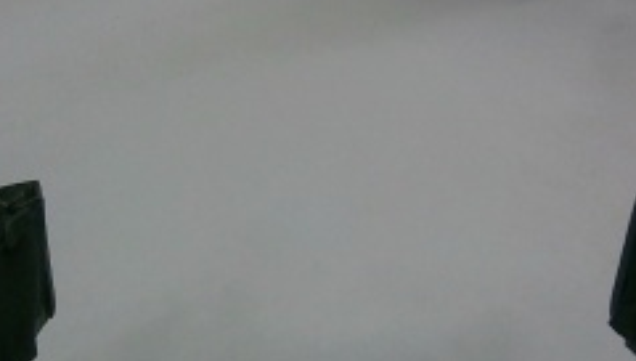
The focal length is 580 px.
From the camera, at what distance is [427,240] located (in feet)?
0.676

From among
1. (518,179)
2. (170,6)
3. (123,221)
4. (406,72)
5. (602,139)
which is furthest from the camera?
(170,6)

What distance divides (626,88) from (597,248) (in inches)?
4.46

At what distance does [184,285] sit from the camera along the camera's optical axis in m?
0.186

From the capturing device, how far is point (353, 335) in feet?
0.577

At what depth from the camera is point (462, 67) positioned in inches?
11.51

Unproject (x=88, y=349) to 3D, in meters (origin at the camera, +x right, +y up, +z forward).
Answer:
(-0.069, -0.050, 0.167)

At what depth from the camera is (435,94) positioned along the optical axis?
274 mm

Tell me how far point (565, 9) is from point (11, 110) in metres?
0.305

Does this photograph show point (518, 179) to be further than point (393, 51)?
No

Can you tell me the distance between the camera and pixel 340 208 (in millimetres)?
216

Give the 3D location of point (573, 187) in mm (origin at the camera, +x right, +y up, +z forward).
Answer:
(99, -3, 230)

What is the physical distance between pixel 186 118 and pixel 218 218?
6.5 cm

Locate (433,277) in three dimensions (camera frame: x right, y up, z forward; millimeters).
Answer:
(38, -32, 194)

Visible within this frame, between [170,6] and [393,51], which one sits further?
[170,6]

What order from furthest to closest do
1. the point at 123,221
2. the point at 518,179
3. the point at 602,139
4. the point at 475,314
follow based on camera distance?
the point at 602,139 → the point at 518,179 → the point at 123,221 → the point at 475,314

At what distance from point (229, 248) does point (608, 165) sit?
0.515ft

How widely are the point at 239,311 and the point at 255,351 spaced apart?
15 mm

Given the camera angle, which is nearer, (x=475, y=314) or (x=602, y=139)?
(x=475, y=314)

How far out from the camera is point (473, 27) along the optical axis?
32.4cm

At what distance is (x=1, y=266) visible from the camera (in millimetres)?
72

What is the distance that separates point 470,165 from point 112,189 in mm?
142

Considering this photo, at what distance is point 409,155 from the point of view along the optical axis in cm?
24.0
